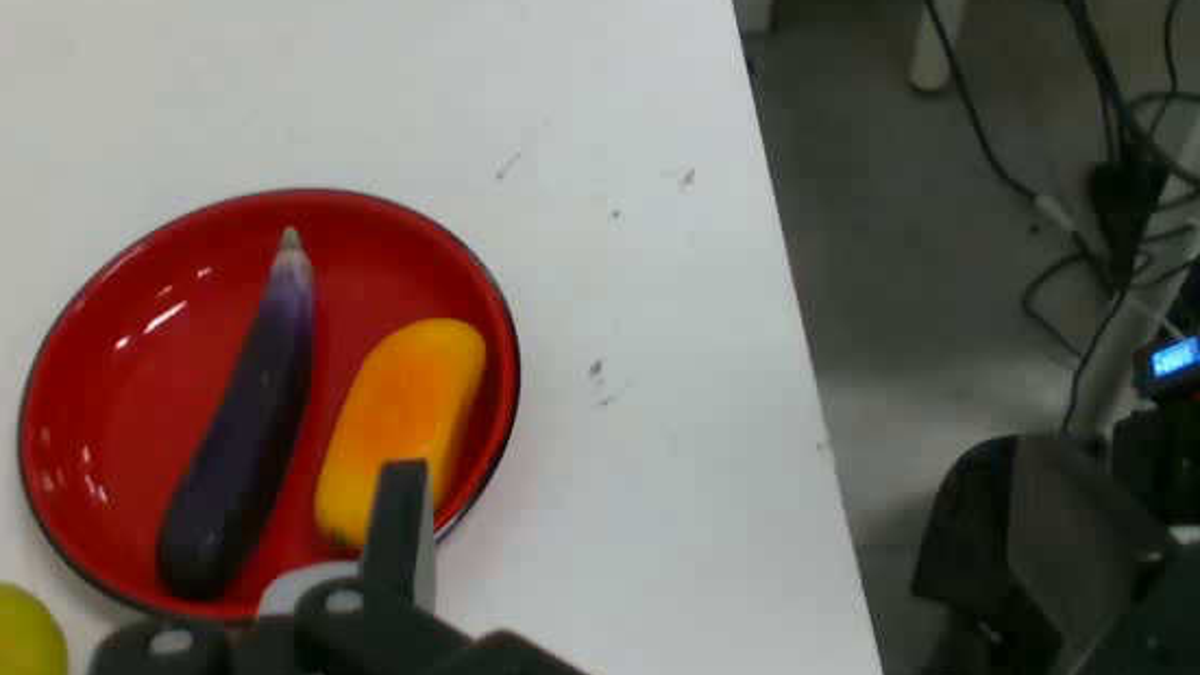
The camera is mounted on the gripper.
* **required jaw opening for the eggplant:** 1.5 inches
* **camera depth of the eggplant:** 23.4 inches
